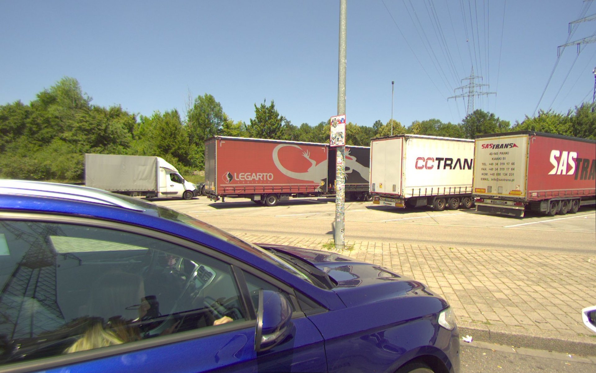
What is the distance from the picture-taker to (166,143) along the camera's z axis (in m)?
36.8

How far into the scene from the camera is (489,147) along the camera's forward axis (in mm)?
15549

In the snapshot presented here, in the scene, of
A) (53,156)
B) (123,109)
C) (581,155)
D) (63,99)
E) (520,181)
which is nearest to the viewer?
(520,181)

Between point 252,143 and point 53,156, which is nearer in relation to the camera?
point 252,143

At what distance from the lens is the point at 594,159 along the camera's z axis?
18310 mm

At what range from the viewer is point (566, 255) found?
6.09 metres

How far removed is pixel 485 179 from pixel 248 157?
13.0m

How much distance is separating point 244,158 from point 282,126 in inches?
1133

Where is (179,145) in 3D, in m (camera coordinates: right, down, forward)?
(-14.62, -5.11, 37.10)

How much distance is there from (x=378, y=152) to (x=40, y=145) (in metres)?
42.6

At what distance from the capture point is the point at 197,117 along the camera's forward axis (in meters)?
41.1

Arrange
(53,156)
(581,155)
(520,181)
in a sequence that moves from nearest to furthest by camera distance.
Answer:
1. (520,181)
2. (581,155)
3. (53,156)

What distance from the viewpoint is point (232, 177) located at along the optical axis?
17811 mm

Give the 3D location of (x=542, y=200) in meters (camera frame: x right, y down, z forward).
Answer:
(12.24, 0.56, 15.45)

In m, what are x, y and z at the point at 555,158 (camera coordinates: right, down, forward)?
(13.19, -1.51, 15.80)

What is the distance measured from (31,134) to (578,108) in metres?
67.4

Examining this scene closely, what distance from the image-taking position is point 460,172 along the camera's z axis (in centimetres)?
1833

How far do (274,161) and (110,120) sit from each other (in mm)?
31252

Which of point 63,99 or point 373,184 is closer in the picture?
point 373,184

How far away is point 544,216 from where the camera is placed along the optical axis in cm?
1455

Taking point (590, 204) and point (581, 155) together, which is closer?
point (581, 155)

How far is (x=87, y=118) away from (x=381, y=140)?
3623cm

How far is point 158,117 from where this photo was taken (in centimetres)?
3778
